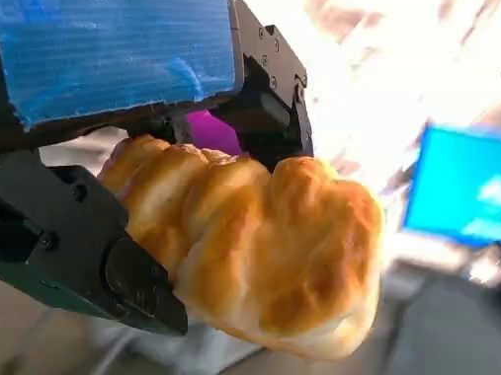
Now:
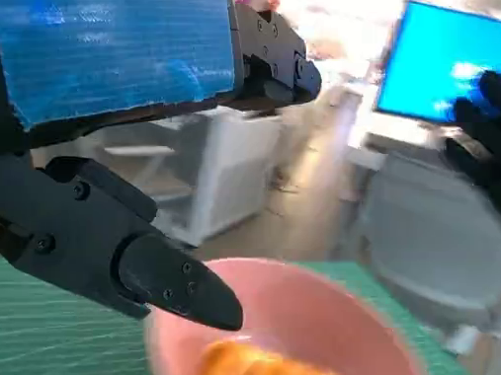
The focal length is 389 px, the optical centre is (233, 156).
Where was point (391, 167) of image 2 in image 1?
[425, 292]
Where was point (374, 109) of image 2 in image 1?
[400, 228]
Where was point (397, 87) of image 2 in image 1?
[423, 207]
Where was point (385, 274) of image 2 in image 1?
out of view
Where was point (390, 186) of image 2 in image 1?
[426, 315]
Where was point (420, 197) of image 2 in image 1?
[462, 330]
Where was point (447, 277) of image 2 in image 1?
out of view
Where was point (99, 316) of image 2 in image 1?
out of view
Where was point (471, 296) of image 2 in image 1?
out of view
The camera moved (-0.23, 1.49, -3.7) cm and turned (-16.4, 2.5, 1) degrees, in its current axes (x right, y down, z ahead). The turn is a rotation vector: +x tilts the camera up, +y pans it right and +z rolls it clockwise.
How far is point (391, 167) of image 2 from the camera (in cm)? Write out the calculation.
Match in image 1: (425, 292)
Lens distortion: small
Corrected for the turn = (425, 292) rotated by (16.4, -2.5, -1) degrees = (396, 171)
Parallax in x = 396 - 391 = 5 px, too small to triangulate
Depth ≈ 103.6 cm
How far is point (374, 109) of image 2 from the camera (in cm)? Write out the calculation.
Match in image 1: (400, 228)
Lens distortion: small
Corrected for the turn = (400, 228) rotated by (16.4, -2.5, -1) degrees = (379, 113)
Parallax in x = 379 - 374 = 5 px, too small to triangulate
Depth ≈ 122.4 cm
